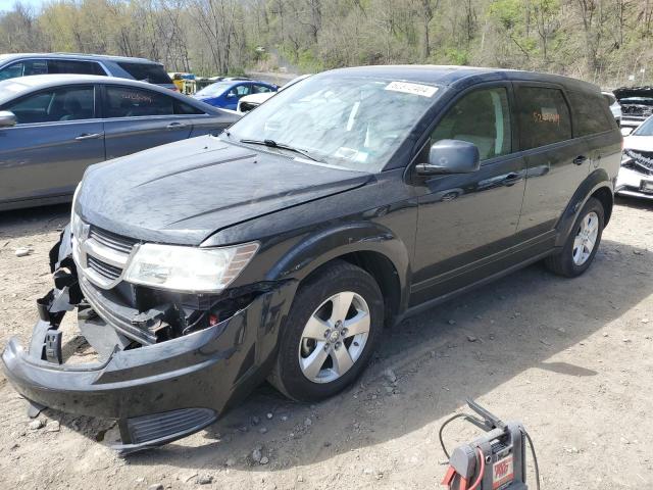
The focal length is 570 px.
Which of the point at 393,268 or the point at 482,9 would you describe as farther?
the point at 482,9

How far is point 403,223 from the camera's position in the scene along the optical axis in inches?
126

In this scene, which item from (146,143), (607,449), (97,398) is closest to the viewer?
(97,398)

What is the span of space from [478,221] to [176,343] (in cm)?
218

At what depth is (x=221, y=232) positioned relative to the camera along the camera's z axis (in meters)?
2.47

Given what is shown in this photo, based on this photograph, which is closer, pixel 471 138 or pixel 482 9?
pixel 471 138

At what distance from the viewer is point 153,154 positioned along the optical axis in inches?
140

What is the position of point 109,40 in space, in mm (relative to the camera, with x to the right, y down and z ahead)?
(-21979, -20738, 57531)

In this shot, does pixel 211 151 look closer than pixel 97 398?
No

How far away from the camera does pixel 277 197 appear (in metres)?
2.77

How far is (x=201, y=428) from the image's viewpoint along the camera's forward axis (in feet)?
8.25

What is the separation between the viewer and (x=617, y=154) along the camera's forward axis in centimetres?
527

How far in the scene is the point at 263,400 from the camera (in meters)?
3.13

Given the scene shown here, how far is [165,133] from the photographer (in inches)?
260

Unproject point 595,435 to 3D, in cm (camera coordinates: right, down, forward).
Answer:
(143, 101, 302)

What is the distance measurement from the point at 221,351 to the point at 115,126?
4.62 metres

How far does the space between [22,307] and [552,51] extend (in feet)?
139

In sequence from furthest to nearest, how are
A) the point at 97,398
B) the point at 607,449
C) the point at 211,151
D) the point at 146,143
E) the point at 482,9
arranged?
the point at 482,9 > the point at 146,143 > the point at 211,151 > the point at 607,449 > the point at 97,398

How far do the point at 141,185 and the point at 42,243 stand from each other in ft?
10.0

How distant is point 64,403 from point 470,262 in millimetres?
2554

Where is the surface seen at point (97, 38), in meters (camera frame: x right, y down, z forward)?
(-23.72, -21.40, 58.78)

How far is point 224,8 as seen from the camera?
5838 cm

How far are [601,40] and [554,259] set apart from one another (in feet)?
124
